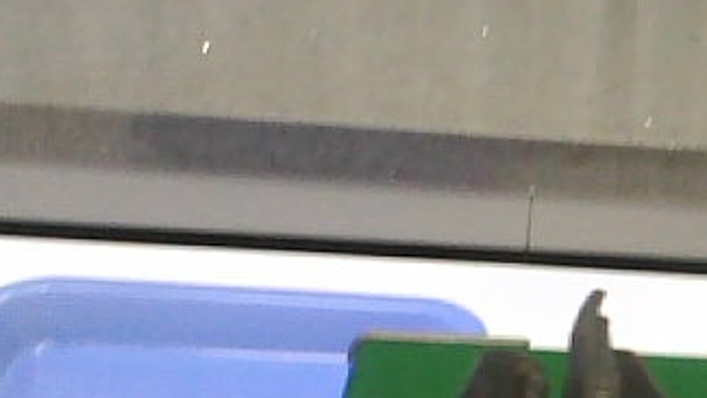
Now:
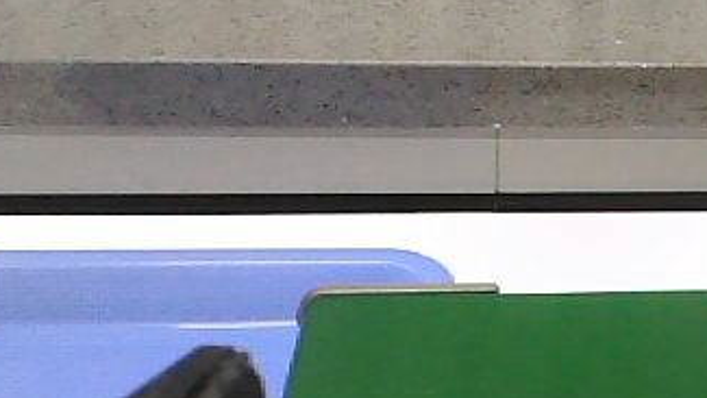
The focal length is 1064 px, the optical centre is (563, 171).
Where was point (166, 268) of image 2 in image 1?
[225, 305]
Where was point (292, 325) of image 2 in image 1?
[340, 363]
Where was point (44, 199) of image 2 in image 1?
[112, 233]
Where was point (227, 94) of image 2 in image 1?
[288, 148]
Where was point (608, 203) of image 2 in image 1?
[630, 270]
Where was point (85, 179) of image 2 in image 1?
[152, 218]
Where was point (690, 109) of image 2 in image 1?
out of view
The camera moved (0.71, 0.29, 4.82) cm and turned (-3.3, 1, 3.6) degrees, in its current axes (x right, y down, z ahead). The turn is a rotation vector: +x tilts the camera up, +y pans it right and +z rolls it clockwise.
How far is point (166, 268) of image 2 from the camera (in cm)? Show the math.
In image 1: (225, 305)
Lens distortion: small
With the camera's turn undone = (225, 305) rotated by (3.3, -1, -3.6) degrees = (214, 265)
Shift in x = 214 - 166 = 48 px
Pixels from centre = 214 - 563 = -349 px
Depth = (focal length * move right - pixels from centre * move ahead) / shift = (1064 * 0.71 - (-349) * 4.82) / 48 = (755.44 - (-1682.18)) / 48 = 2437.62 / 48 = 50.8 cm
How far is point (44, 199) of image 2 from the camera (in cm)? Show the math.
In image 1: (112, 233)
Lens distortion: small
With the camera's turn undone = (112, 233) rotated by (3.3, -1, -3.6) degrees = (94, 201)
Shift in x = 94 - 44 = 50 px
Pixels from centre = 94 - 563 = -469 px
Depth = (focal length * move right - pixels from centre * move ahead) / shift = (1064 * 0.71 - (-469) * 4.82) / 50 = (755.44 - (-2260.58)) / 50 = 3016.02 / 50 = 60.3 cm
